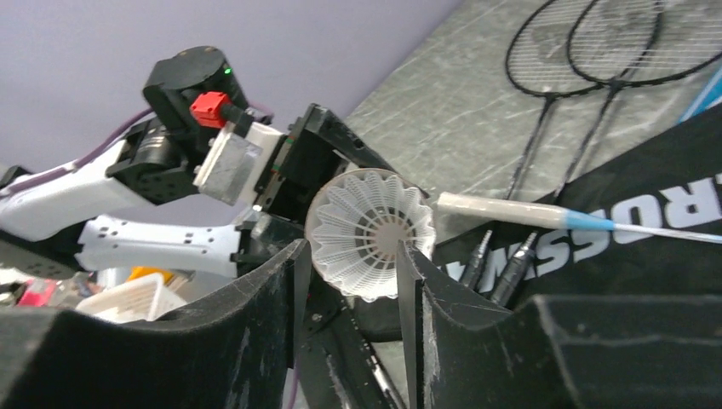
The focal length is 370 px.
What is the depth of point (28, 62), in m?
0.54
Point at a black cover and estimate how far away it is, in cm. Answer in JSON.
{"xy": [655, 264], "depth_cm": 34.4}
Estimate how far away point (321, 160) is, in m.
0.30
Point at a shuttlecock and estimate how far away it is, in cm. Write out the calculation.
Position in the image: (369, 212)
Edge pixels: (326, 281), (408, 183)
Size in pixels = sqrt((408 - 326)^2 + (281 - 183)^2) = 128 px
Real size: about 6.5 cm
Distance = focal length * real size / size in pixels = 370 * 6.5 / 128 = 18.8 cm
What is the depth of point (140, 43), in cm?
57.9
